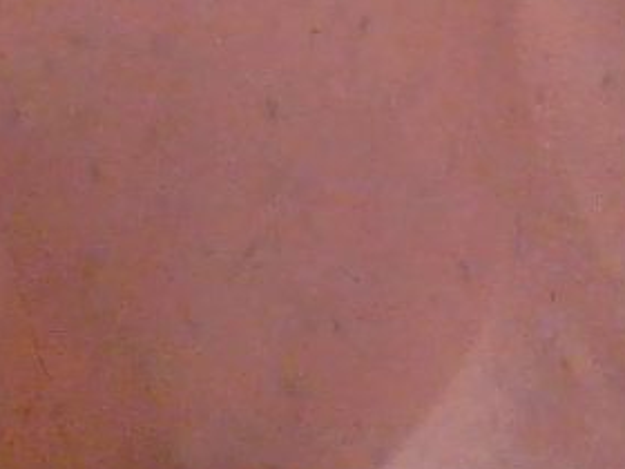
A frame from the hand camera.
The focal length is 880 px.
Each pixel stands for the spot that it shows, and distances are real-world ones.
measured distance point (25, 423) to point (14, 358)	6 millimeters
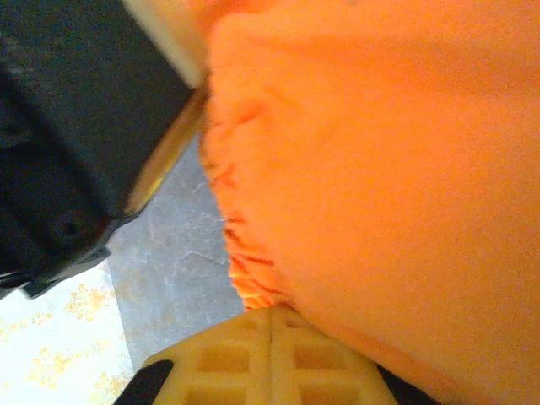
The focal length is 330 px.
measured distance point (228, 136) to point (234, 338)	46 millimeters
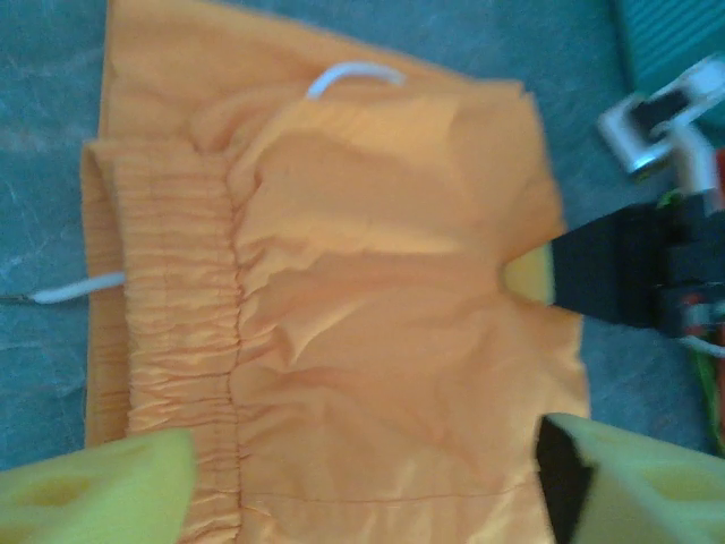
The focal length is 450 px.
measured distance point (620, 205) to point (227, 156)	340 millimeters
